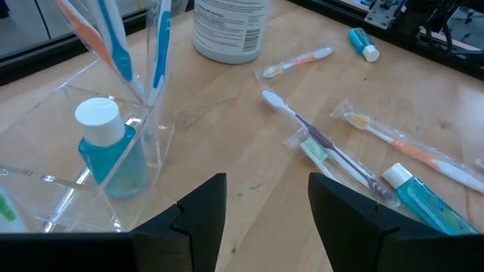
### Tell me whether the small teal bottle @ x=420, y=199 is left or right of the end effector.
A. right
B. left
A

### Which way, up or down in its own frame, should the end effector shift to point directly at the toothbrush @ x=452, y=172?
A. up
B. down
B

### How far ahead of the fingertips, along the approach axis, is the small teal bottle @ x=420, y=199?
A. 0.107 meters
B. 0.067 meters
A

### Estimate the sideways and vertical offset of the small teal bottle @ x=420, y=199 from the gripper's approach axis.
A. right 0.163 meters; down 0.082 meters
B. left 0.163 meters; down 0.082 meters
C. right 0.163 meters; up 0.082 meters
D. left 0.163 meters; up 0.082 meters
A

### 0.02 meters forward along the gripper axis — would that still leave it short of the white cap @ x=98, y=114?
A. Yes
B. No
A

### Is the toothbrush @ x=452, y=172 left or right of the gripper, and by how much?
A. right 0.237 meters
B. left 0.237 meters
A

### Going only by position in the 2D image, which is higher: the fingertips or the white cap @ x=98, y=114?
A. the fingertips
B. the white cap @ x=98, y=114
B

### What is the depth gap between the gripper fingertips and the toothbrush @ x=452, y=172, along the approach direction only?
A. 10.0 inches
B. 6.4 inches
B

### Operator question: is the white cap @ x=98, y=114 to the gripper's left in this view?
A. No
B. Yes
B

